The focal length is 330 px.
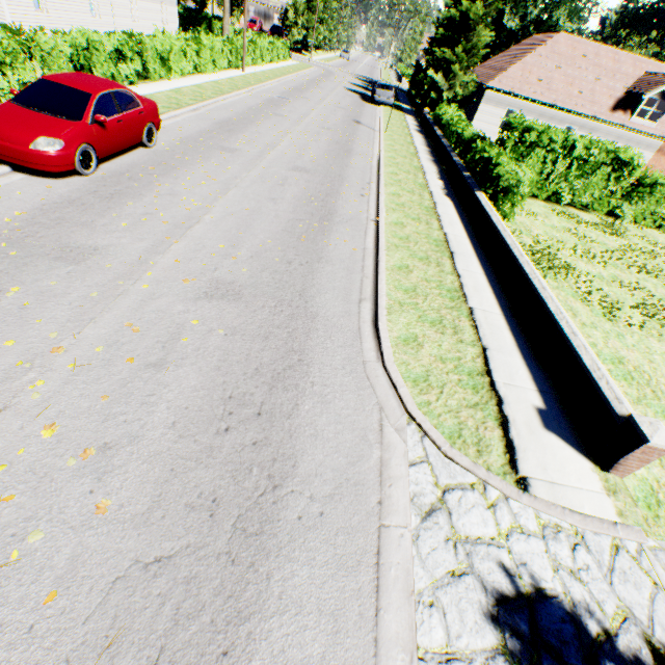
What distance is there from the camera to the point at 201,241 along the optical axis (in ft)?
23.7

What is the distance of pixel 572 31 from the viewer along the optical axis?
33.4m

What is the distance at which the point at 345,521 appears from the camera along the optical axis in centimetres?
369

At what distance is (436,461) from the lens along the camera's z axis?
448cm

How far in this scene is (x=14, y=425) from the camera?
12.1ft

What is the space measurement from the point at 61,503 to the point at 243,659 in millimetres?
2225

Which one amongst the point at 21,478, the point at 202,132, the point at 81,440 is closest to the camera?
the point at 21,478

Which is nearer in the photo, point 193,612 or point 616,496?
point 193,612

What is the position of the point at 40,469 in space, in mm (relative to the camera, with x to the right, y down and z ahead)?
(-3007, 1405, 3418)

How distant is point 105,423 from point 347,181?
11342 millimetres

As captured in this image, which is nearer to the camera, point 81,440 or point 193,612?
point 193,612

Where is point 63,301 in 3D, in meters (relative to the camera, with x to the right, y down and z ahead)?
(-4.15, -0.47, 5.14)

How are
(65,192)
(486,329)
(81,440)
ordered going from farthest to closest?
(65,192) > (486,329) > (81,440)

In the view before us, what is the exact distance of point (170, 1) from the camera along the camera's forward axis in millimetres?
31219

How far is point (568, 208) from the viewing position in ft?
55.5

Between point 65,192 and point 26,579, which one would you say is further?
point 65,192

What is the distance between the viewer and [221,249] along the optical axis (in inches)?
282

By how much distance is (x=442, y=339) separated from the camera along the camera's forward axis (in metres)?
6.38

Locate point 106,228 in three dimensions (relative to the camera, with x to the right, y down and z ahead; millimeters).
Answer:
(-4646, -2147, 6836)

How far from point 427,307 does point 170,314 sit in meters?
4.96

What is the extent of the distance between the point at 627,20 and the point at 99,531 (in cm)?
12780

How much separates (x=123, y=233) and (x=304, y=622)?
7264 mm

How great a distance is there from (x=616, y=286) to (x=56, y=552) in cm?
1422
